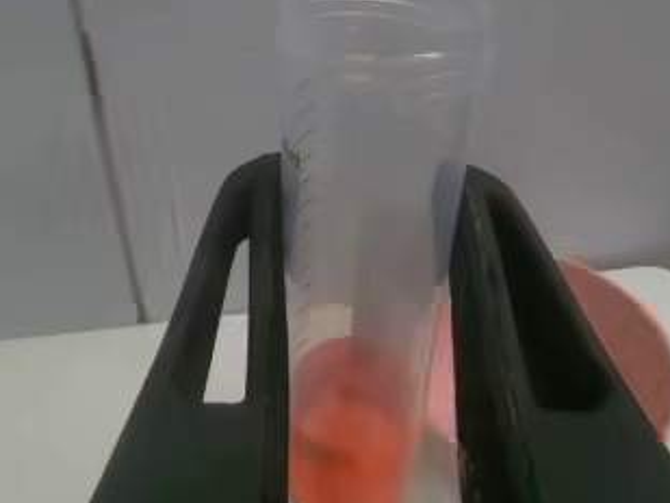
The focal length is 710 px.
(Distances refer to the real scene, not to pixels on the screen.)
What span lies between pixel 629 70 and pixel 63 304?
14.47 inches

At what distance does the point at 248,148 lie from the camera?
387 millimetres

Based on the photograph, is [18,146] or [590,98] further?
[590,98]

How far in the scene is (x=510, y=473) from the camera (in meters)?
0.08

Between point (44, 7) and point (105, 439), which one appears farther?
point (105, 439)

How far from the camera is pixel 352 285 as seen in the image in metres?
0.12

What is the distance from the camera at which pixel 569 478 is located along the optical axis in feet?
0.24

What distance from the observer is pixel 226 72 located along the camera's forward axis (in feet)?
1.16

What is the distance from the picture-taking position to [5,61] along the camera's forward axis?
324mm

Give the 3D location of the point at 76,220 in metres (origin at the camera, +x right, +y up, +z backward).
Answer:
(-0.148, 0.018, -0.396)

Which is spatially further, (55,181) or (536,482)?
(55,181)

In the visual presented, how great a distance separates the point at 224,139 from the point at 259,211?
277mm

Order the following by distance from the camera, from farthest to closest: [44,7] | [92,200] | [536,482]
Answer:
[92,200], [44,7], [536,482]

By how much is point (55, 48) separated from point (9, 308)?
181mm

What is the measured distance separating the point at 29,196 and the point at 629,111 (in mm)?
353

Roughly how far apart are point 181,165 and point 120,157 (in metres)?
0.03

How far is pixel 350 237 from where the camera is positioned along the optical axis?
12.2 centimetres

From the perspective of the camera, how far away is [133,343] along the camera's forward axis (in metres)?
0.45

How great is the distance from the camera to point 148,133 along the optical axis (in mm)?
368

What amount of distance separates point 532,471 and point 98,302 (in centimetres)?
40.5

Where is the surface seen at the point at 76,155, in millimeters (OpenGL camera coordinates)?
(-138, 51, -367)

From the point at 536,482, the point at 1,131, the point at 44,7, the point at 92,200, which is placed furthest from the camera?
the point at 92,200

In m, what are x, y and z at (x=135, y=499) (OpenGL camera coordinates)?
(-0.020, -0.025, -0.071)
